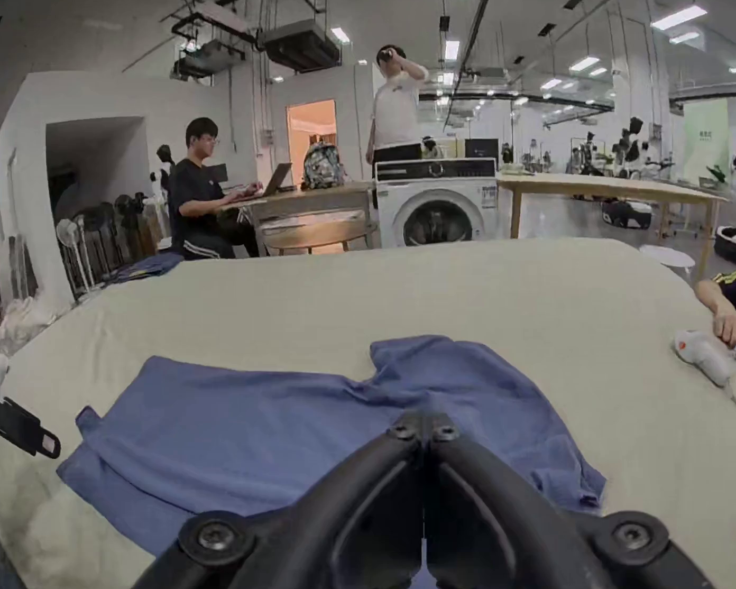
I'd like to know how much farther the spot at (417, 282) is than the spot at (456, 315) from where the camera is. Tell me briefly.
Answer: Estimated 0.16m.
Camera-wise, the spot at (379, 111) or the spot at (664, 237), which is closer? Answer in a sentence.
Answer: That's the spot at (379, 111).
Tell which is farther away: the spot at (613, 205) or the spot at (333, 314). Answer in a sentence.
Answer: That's the spot at (613, 205).
